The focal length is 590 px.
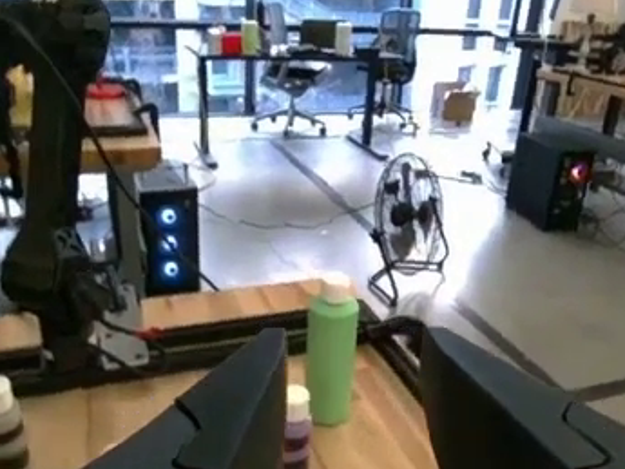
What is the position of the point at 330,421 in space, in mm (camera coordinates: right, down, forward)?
(19, 196, 610)

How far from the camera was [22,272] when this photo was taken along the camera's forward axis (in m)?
0.582

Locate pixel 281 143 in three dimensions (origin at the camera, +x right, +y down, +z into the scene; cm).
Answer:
(-25.1, -73.1, 482.1)

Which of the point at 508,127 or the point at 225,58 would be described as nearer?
the point at 225,58

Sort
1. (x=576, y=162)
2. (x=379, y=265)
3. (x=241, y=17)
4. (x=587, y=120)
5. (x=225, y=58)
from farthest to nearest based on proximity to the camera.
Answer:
1. (x=241, y=17)
2. (x=225, y=58)
3. (x=587, y=120)
4. (x=576, y=162)
5. (x=379, y=265)

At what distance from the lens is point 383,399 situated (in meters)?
0.659

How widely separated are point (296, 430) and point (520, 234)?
10.268 feet

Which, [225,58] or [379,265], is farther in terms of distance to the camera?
[225,58]

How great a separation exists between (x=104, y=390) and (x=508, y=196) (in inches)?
136.24

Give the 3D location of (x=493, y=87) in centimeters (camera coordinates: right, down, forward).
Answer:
(167.0, -135.0, 548.5)

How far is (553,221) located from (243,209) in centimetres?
180.8

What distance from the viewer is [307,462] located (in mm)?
527

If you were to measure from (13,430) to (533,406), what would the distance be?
1.760ft

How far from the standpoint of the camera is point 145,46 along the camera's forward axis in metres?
4.504

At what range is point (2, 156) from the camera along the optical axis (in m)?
1.443

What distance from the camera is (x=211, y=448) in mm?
63

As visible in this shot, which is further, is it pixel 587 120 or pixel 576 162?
pixel 587 120

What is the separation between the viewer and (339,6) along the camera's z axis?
4890mm

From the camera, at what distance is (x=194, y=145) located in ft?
14.963

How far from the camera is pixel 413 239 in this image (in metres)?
2.683

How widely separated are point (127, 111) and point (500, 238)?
223.7 cm

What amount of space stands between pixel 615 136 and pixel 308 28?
231.8 cm

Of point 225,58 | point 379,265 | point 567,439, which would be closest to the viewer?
point 567,439
